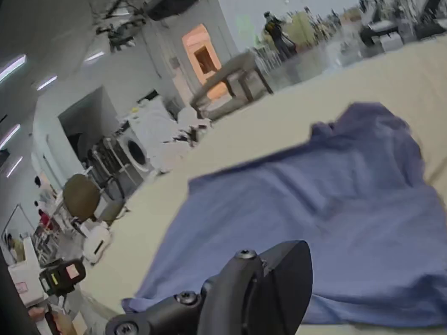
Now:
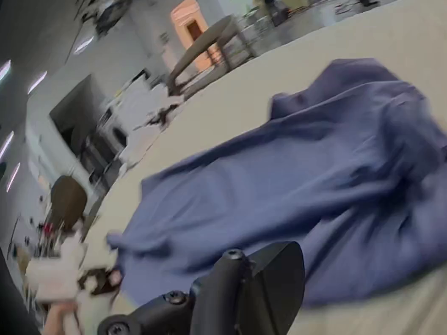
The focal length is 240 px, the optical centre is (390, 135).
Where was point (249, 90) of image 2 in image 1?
[280, 119]
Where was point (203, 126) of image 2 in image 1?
[242, 144]
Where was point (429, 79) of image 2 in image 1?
[411, 114]
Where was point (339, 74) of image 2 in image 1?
[357, 111]
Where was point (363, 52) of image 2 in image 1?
[369, 95]
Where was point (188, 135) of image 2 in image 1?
[227, 150]
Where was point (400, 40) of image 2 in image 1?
[395, 86]
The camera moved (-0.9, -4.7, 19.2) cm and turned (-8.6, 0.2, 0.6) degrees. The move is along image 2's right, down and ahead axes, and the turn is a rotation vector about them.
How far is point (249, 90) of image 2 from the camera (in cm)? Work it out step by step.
Match in image 1: (280, 119)
Lens distortion: too large to triangulate
Depth by eye ≈ 56.1 cm
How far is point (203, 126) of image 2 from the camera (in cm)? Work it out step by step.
Match in image 1: (242, 144)
Lens distortion: too large to triangulate
Depth by eye ≈ 49.7 cm
